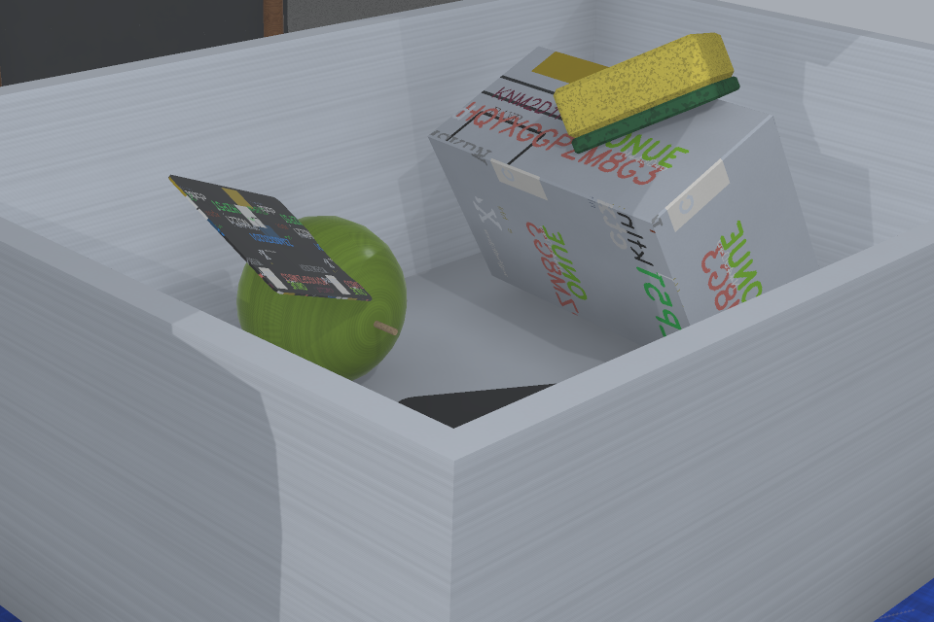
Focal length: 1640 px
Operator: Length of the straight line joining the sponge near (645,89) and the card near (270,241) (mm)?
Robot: 156
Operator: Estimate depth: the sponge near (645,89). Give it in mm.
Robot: 606
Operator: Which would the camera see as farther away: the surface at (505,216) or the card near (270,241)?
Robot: surface at (505,216)
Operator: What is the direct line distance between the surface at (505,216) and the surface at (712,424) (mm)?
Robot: 286
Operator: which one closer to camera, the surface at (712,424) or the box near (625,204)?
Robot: surface at (712,424)
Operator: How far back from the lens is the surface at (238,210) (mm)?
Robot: 548
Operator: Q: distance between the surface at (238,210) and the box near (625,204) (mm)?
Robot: 138
